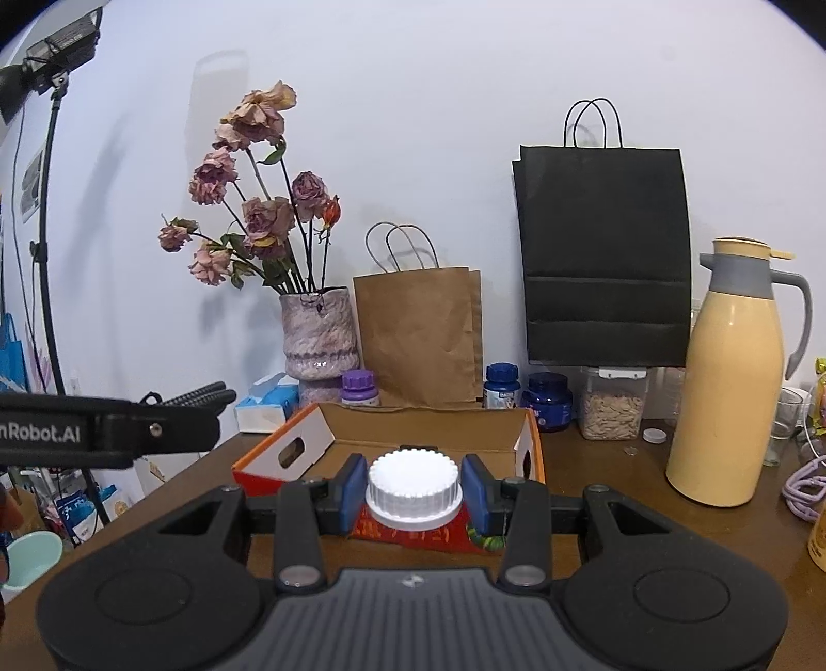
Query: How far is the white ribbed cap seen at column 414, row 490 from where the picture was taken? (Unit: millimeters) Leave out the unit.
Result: 127
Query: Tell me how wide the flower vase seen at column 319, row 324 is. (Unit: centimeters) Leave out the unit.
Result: 12.4
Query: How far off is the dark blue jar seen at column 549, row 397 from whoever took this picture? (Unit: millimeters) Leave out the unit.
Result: 592
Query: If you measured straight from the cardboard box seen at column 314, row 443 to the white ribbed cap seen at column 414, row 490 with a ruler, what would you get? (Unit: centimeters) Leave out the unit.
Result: 45.0
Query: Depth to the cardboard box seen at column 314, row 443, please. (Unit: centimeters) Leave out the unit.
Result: 54.7
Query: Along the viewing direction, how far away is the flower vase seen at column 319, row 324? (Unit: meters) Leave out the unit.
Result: 0.610
